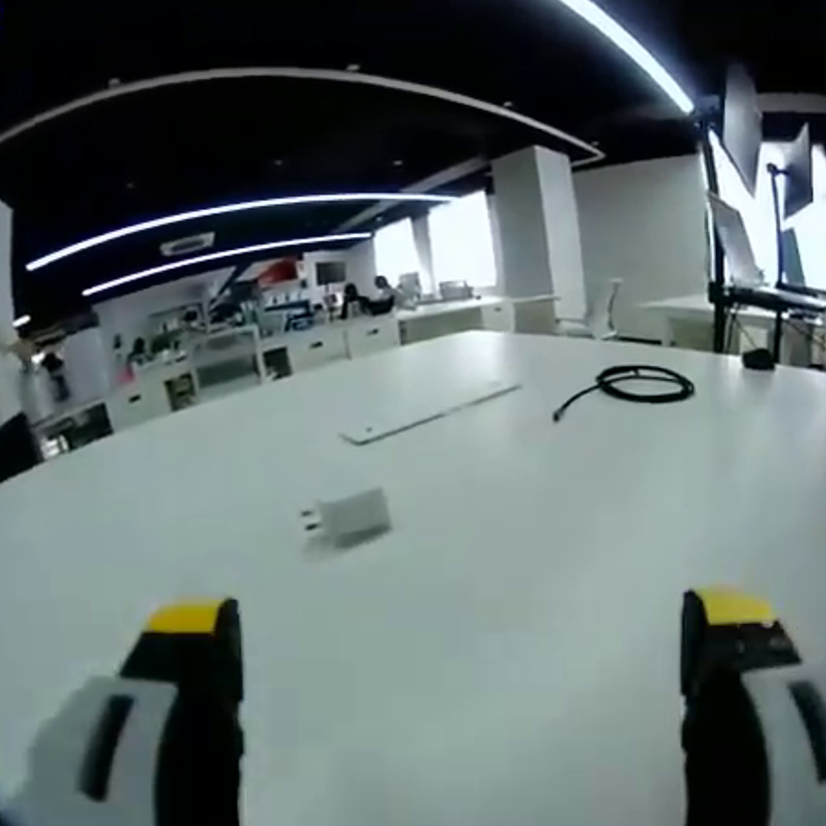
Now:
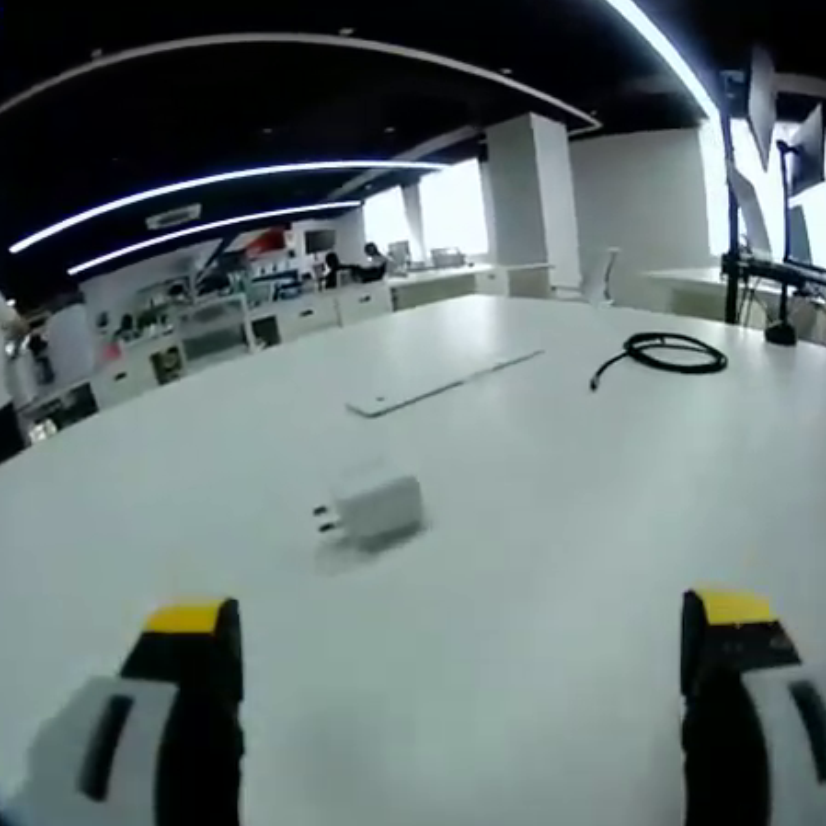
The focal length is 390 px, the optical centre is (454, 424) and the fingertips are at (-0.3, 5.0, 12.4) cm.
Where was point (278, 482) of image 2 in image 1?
[273, 500]
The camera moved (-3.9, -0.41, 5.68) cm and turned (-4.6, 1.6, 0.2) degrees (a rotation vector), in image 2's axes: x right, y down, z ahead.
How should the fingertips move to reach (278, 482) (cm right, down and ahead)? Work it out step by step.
Same point in image 1: (273, 500)
Lens distortion: too large to triangulate
Estimated depth ≈ 28.8 cm
Right of the camera ≈ -14.1 cm
Down from the camera ≈ 4.7 cm
Offset = (right, down, depth) - fingertips = (-14.1, 4.7, 28.8) - (-0.3, 5.0, 12.4) = (-13.8, -0.3, 16.4) cm
Would closing now pinch that exact spot? no
